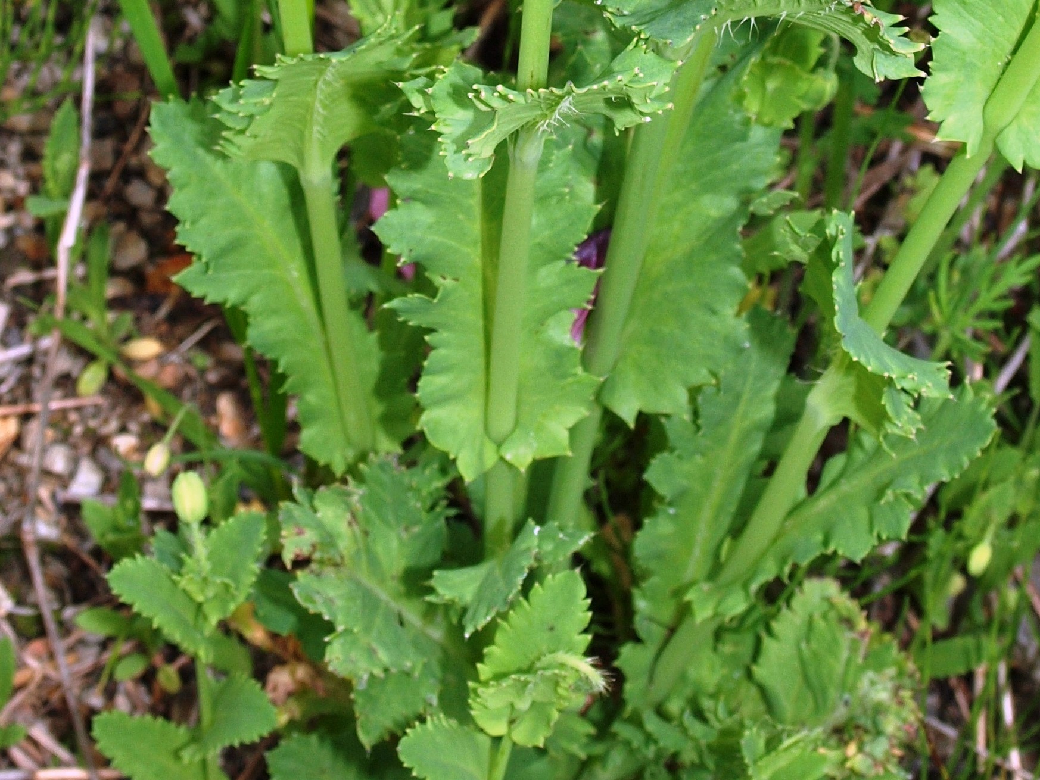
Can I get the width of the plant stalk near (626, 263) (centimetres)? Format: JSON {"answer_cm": 1.0}
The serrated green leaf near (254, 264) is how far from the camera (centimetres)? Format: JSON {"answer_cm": 62.9}
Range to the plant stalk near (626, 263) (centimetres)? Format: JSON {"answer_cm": 57.0}
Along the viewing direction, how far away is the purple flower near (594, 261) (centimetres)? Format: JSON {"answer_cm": 61.5}
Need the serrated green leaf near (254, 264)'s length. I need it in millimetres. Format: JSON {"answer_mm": 144}
